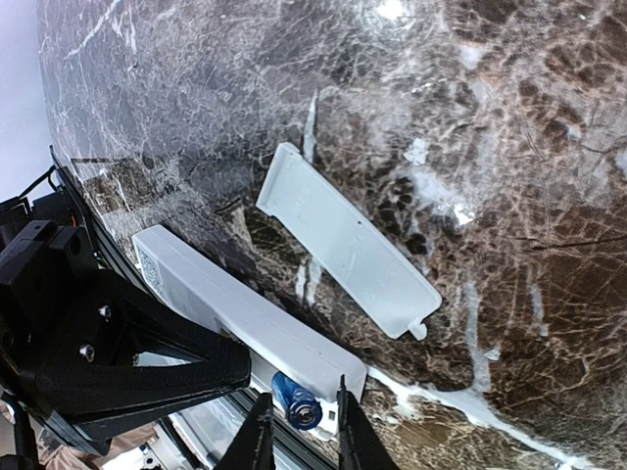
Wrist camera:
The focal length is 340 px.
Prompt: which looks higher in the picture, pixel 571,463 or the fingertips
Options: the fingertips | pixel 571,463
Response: the fingertips

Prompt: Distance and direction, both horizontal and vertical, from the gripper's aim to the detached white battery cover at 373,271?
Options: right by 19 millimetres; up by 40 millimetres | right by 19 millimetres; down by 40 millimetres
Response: right by 19 millimetres; up by 40 millimetres

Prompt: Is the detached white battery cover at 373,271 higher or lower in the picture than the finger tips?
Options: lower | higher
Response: higher

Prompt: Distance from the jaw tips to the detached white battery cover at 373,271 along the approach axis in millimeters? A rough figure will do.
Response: 15 millimetres.

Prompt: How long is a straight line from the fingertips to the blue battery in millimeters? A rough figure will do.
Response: 3 millimetres.

